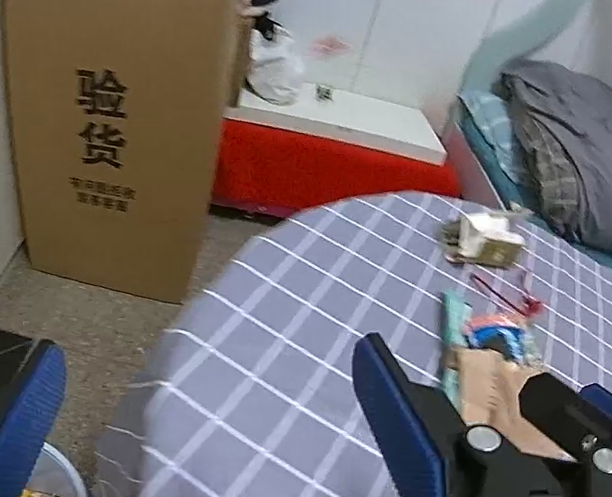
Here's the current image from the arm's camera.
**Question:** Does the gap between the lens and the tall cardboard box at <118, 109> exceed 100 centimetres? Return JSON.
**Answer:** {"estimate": false}

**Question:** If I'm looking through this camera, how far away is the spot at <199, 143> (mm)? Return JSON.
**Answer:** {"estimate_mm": 895}

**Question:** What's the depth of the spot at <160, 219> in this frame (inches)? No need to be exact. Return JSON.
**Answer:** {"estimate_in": 40}

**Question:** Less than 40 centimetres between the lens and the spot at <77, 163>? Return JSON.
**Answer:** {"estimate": false}

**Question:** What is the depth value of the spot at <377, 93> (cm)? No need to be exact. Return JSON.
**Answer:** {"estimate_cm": 157}

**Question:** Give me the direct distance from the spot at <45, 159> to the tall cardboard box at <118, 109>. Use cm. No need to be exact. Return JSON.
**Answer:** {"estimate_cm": 23}

